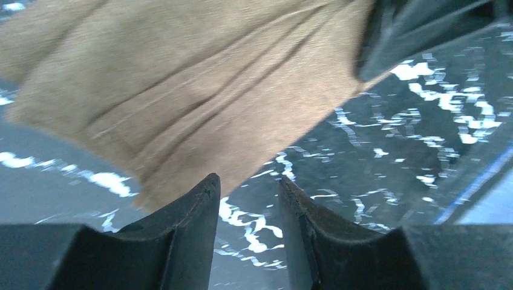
How much farther forward along the gripper's pointing direction is the brown napkin seen at (x=182, y=84) than the fingertips? Reply in plain English. Answer: To be level with the brown napkin seen at (x=182, y=84), the gripper must still advance 53 mm.
Is the brown napkin seen at (x=182, y=84) left or right of the gripper, and by how much? Reply in plain English. Answer: Taken left-right from the claw, the brown napkin seen at (x=182, y=84) is located 41 mm to the left.
